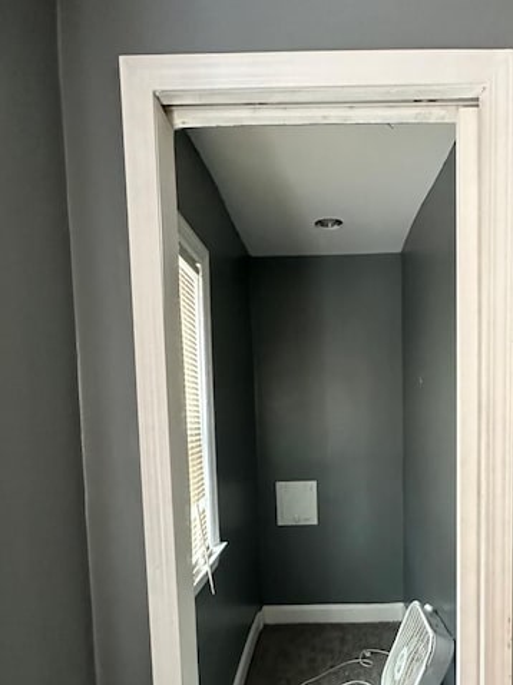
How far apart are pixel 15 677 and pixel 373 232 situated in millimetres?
3002

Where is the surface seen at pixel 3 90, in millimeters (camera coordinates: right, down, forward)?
(-389, -381, 1043)

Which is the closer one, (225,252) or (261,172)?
(261,172)

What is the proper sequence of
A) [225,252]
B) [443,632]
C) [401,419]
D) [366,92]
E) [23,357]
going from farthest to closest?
[401,419] → [225,252] → [443,632] → [366,92] → [23,357]

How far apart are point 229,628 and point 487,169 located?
2.32 meters

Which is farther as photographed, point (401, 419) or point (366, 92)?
point (401, 419)

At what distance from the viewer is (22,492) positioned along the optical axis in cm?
95

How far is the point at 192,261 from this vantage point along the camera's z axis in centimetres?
241

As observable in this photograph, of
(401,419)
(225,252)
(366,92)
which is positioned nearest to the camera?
(366,92)

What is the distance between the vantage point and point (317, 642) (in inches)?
127

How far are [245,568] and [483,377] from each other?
2.44 m

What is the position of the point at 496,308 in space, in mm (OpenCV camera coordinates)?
(486, -66, 1099)

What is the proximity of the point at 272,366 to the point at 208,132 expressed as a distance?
6.27 ft

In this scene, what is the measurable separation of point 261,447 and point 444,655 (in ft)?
6.41

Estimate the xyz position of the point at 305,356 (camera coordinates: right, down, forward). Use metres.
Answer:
(0.35, 0.11, 3.84)

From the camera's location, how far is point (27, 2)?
3.77ft

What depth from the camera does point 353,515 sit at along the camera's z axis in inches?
145

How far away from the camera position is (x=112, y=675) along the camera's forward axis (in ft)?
3.67

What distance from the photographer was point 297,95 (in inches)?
47.6

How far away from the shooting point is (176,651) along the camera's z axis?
1.11 meters

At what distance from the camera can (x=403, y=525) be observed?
3611mm

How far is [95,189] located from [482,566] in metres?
1.10

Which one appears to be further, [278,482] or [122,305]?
[278,482]
